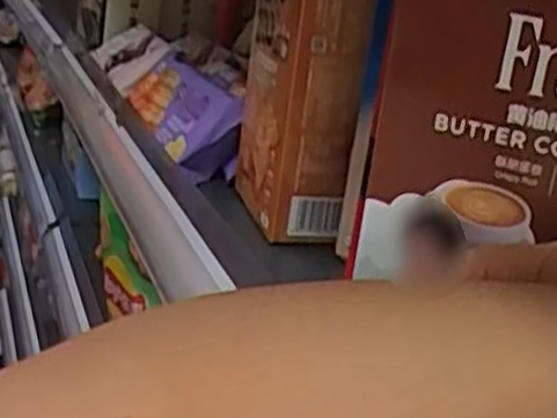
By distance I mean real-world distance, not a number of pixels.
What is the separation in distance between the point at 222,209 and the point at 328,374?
0.318 m

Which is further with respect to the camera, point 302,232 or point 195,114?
point 195,114

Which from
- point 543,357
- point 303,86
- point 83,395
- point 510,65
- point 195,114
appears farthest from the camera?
point 195,114

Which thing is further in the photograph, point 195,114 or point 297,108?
point 195,114

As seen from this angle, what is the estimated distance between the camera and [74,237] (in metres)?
1.041

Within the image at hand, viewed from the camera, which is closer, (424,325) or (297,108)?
(424,325)

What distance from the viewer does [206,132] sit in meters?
0.537

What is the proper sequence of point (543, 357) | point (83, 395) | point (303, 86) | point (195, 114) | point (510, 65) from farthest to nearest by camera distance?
point (195, 114) > point (303, 86) > point (510, 65) > point (83, 395) > point (543, 357)

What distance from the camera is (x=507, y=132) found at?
0.292m

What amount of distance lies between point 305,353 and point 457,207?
94mm

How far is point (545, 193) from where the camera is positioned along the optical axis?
294mm

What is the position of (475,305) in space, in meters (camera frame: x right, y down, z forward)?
(0.056, 0.028, 0.244)

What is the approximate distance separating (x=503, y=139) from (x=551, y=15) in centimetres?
4.4

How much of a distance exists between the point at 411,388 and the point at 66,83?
74.1 centimetres

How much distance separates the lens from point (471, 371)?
0.758ft

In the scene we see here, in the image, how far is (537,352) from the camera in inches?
9.17

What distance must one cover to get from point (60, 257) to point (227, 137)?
0.609 metres

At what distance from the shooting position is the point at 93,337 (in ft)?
0.930

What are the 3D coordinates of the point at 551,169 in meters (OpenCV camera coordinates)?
(0.093, -0.014, 0.291)

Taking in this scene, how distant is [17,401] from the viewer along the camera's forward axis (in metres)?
0.262

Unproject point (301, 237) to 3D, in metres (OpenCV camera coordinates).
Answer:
(0.012, 0.015, 0.458)

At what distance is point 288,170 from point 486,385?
0.234 metres

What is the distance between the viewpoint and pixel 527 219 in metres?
0.297
